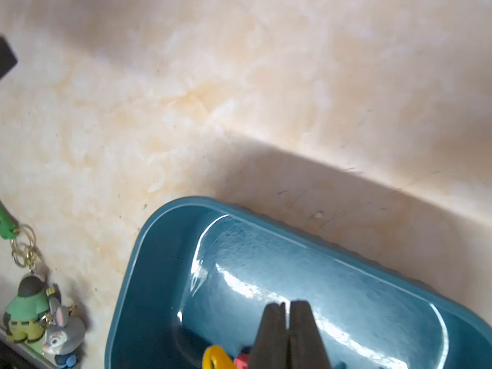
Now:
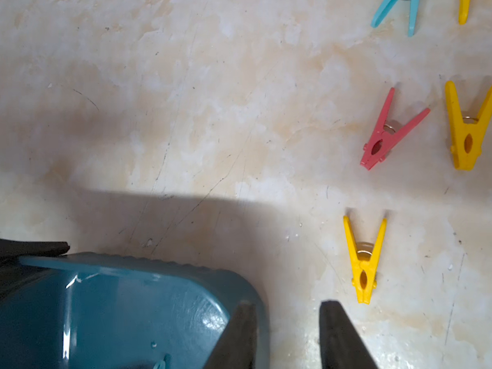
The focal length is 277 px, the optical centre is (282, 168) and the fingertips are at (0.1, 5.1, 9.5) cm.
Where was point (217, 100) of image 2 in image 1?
[451, 79]
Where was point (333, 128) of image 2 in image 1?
out of view
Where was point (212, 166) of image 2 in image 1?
[425, 153]
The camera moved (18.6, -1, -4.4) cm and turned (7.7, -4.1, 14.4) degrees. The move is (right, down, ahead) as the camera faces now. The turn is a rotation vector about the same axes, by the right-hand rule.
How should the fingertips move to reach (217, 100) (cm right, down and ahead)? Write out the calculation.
Same point in image 1: (451, 79)
Lens distortion: small
Corrected for the turn = (451, 79) rotated by (-7.7, 4.1, -14.4) degrees = (448, 74)
Disparity in x = 448 − 217 = 231 px
Pixels from centre = 448 − 282 = 166 px
Depth = (focal length × move right − pixels from centre × move ahead) ÷ disparity = (277 × 18.6 − 166 × (-4.4)) ÷ 231 = (5152.2 − (-730.4)) ÷ 231 = 5882.6 ÷ 231 = 25.5 cm
Right of the camera ≈ -6.0 cm
Down from the camera ≈ -5.8 cm
From the fingertips = (right, down, depth) − fingertips = (-6.0, -5.8, 25.5) − (0.1, 5.1, 9.5) = (-6.1, -10.9, 16.0) cm
Between the fingers? no
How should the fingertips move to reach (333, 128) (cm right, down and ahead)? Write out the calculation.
Same point in image 1: out of view, so can't triangulate
Depth by eye ≈ 21.8 cm
Right of the camera ≈ 4.0 cm
Down from the camera ≈ -2.9 cm
From the fingertips = (right, down, depth) − fingertips = (4.0, -2.9, 21.8) − (0.1, 5.1, 9.5) = (3.9, -8.0, 12.3) cm
Between the fingers? no
